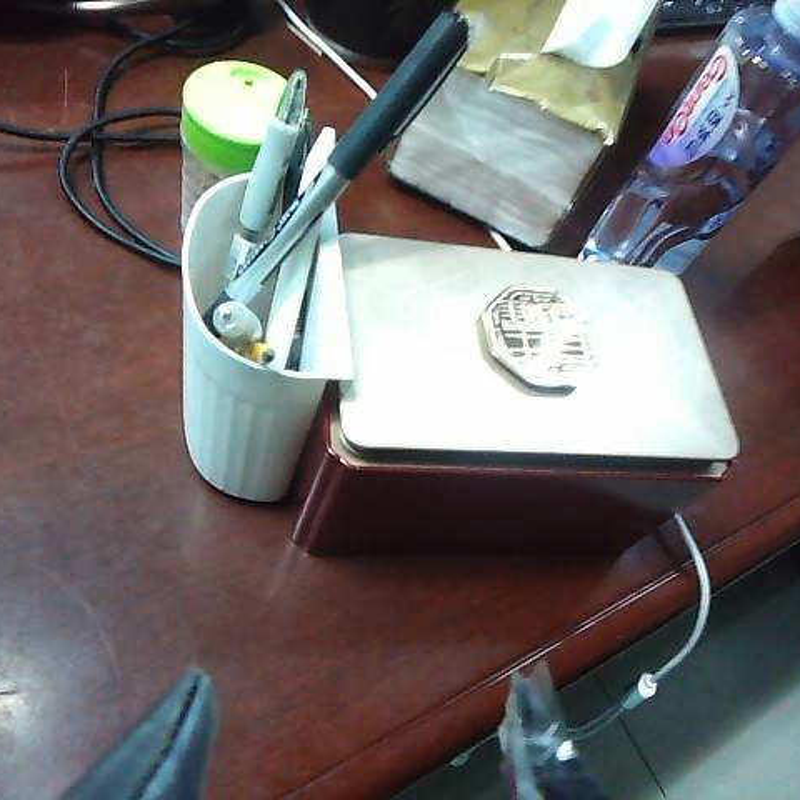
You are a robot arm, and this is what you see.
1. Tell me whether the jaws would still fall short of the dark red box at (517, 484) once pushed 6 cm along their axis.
yes
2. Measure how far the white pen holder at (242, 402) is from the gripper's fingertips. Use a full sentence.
The straight-line distance between the gripper tips and the white pen holder at (242, 402) is 16.4 cm.
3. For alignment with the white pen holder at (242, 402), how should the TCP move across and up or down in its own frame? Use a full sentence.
The alignment correction needed for the white pen holder at (242, 402) in the gripper's own frame is 5.4 cm to the left and 4.9 cm down.
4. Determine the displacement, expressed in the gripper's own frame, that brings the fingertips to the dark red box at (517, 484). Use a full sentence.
The fingertips will meet the dark red box at (517, 484) after a gripper-frame move of 3.8 cm to the right, 8.5 cm down and 15.2 cm forward.
